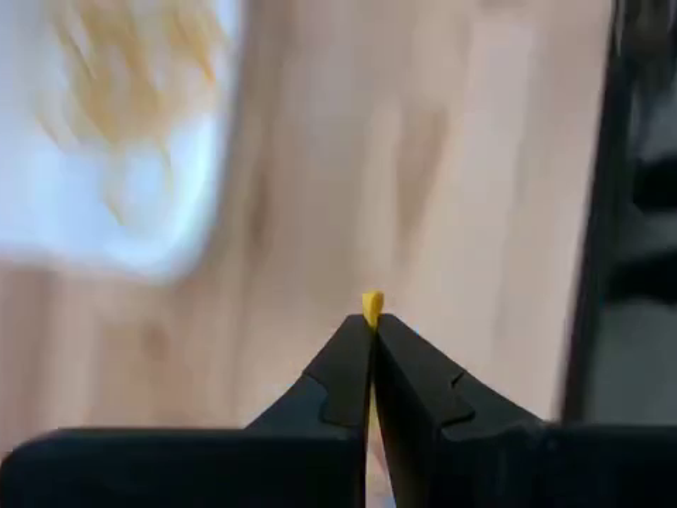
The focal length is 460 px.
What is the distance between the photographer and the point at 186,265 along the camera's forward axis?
0.997 feet

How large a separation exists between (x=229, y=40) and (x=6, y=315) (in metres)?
0.237

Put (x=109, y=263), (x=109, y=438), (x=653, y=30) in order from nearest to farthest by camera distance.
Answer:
1. (x=109, y=438)
2. (x=109, y=263)
3. (x=653, y=30)

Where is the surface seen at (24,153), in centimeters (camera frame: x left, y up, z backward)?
(20.9, 6.7, -29.8)

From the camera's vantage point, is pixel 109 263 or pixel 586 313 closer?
pixel 109 263

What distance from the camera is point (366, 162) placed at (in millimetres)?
309

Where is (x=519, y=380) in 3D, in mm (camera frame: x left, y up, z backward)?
(-124, -87, -314)

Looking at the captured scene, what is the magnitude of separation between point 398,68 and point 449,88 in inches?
1.46

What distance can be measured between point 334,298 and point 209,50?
185mm

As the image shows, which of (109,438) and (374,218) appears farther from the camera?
(374,218)

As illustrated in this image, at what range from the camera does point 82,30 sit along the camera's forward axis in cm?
29.8

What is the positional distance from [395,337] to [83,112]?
29.4 cm

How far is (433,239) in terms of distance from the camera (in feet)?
1.021

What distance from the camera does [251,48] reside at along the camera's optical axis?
1.001 feet

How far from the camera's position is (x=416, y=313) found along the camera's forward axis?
311 mm

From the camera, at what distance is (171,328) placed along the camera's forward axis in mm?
303

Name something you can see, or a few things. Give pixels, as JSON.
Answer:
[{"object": "yellow rubber band", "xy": [370, 305]}]

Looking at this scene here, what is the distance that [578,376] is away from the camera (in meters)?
0.315
